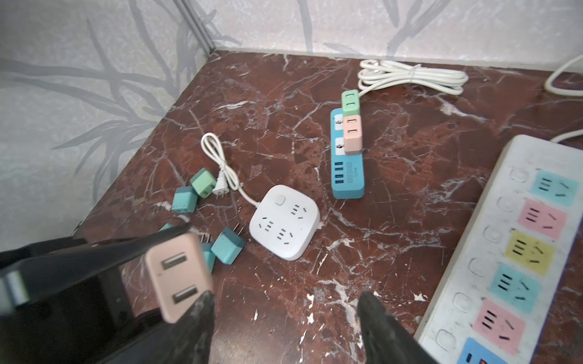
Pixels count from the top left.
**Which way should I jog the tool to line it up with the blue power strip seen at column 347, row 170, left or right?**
right

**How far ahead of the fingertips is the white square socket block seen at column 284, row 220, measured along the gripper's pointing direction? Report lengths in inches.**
8.1 inches

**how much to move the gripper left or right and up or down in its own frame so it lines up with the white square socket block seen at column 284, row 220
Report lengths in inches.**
right 0.2 inches; down 4.4 inches

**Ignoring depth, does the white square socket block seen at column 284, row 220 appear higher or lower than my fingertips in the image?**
higher

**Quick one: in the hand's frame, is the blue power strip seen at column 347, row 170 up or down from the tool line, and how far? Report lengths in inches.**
down 1.7 inches

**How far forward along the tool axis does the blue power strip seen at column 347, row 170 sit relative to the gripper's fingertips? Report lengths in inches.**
9.5 inches

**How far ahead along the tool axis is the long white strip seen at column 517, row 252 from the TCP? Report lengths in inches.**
4.2 inches

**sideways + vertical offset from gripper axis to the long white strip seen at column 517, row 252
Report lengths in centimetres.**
right 26.3 centimetres; down 8.0 centimetres

